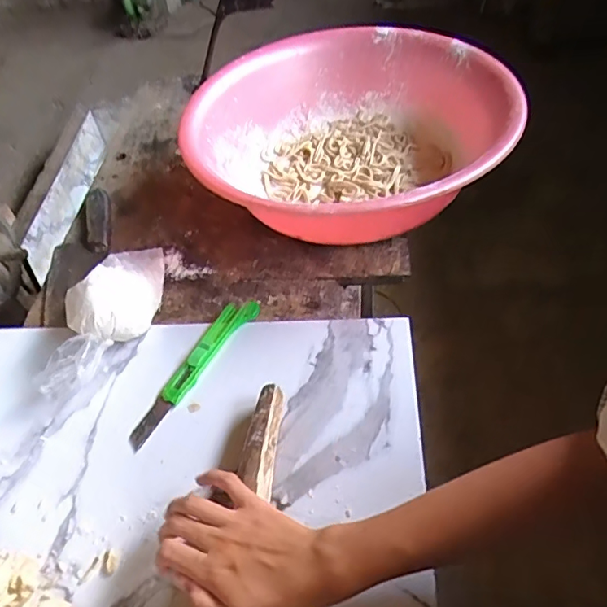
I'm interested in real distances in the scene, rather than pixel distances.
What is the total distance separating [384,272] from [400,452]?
229mm

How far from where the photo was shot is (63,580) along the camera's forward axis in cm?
42.9

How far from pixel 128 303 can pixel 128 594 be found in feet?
0.906

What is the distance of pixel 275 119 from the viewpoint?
79.4 centimetres

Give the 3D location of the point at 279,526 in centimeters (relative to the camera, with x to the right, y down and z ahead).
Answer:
(-1.8, 16.5, 38.4)

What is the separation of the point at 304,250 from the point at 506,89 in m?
0.338

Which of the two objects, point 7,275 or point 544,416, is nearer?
point 7,275

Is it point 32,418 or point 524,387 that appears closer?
point 32,418

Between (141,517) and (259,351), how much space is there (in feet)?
0.622

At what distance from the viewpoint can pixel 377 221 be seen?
564 mm

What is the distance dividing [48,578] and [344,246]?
0.448 m

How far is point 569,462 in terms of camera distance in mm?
334

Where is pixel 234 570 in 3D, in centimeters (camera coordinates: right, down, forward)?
(-4.8, 18.6, 36.2)

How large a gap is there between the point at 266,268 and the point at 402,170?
0.242 metres

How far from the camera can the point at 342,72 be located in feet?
2.607

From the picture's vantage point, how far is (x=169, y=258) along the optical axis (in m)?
0.670

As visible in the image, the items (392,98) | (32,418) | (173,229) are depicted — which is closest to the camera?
(32,418)

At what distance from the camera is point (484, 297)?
5.708ft

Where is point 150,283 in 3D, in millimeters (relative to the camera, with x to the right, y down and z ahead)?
(-178, -23, 603)

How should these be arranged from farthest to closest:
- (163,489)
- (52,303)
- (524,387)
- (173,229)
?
1. (524,387)
2. (173,229)
3. (52,303)
4. (163,489)

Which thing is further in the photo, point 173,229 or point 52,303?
point 173,229

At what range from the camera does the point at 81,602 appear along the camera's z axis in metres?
0.415

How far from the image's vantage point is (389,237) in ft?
2.067
